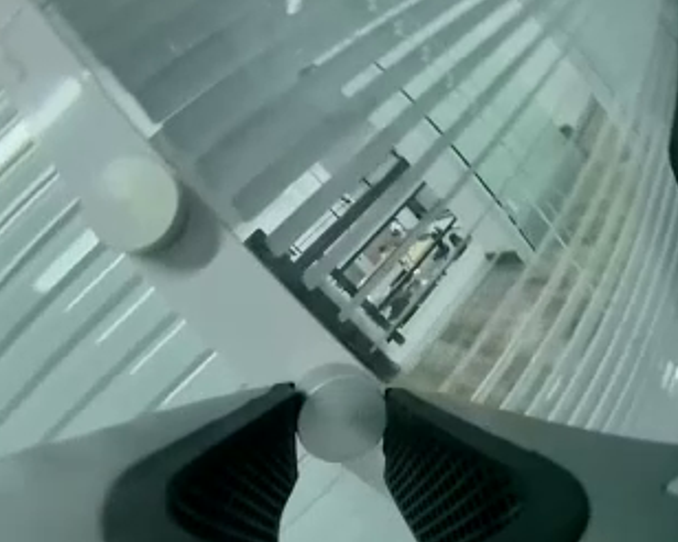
closer: the point at (252, 172) or the point at (595, 9) ... the point at (252, 172)
the point at (419, 34) depth estimate ... 157 mm
farther item, the point at (403, 3) vs the point at (403, 457) ... the point at (403, 3)
Euclidean the point at (419, 34)–the point at (403, 3) ... 24 mm
